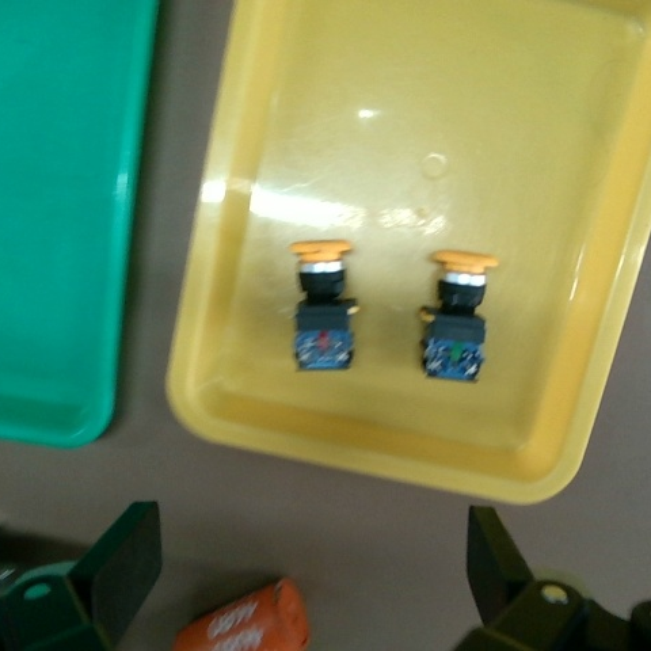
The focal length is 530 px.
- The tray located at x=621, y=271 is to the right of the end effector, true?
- yes
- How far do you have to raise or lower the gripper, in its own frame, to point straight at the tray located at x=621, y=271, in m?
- You'd move 0.075 m up.
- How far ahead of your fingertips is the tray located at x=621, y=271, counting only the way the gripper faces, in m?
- 0.163 m more.
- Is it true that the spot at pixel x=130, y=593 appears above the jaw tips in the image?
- No.
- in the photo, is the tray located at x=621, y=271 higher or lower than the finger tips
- In the photo, the tray located at x=621, y=271 appears higher than the finger tips.
